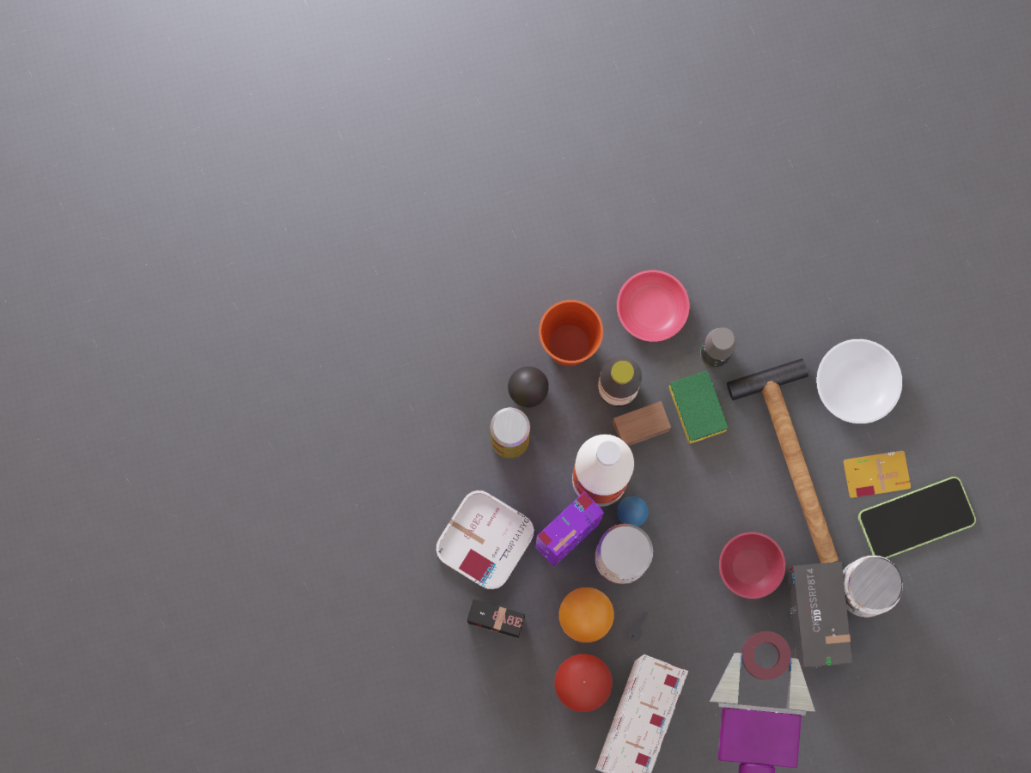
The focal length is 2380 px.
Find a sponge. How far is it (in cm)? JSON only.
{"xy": [698, 407], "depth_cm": 327.1}
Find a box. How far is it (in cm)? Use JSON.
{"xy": [496, 618], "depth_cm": 317.4}
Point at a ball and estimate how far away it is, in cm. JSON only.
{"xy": [632, 511], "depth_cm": 323.8}
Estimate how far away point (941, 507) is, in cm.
327.5
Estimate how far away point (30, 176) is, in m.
3.35
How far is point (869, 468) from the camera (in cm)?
329.1
